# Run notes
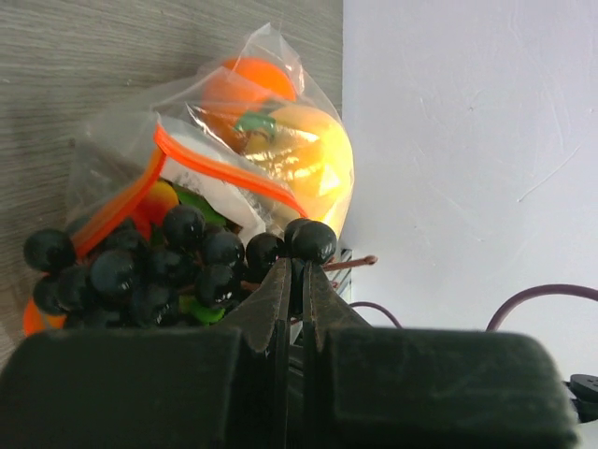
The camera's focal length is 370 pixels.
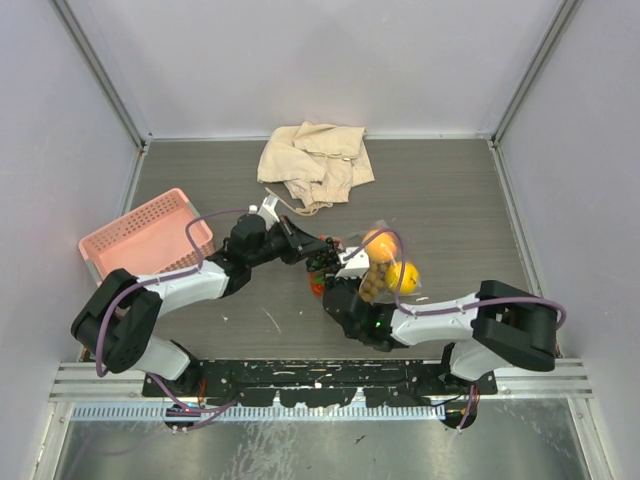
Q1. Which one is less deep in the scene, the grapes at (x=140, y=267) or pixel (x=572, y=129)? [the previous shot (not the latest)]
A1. grapes at (x=140, y=267)

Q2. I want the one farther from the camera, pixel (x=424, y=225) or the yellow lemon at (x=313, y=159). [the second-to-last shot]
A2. pixel (x=424, y=225)

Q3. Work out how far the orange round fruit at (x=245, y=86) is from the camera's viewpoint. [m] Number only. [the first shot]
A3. 0.236

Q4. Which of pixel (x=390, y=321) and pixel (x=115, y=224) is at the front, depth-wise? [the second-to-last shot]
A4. pixel (x=115, y=224)

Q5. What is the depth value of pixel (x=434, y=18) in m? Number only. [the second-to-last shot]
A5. 0.601

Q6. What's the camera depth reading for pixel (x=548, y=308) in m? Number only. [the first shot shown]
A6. 0.678

